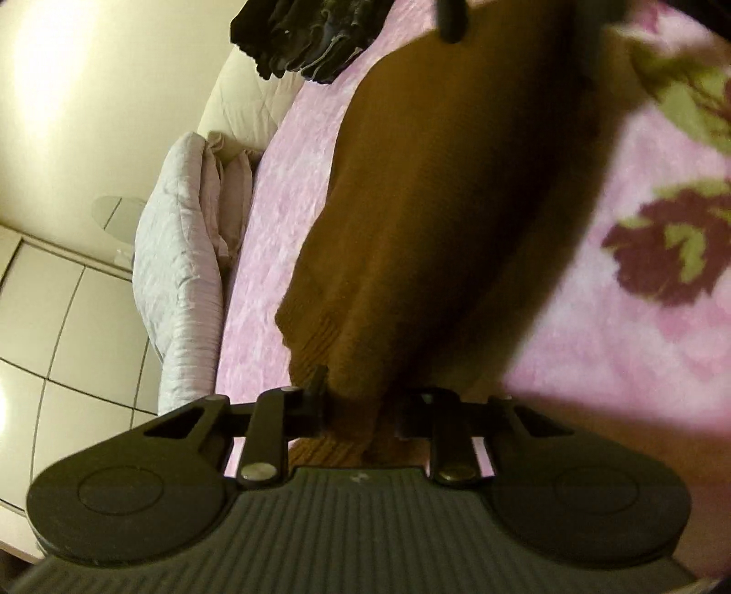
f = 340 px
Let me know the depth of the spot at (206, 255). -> The spot at (206, 255) sits about 80 cm away.
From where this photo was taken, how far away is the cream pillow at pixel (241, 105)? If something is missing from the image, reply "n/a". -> 94 cm, roughly.
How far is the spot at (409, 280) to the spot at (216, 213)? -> Roughly 93 cm.
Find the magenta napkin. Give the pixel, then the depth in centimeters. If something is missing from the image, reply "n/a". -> n/a
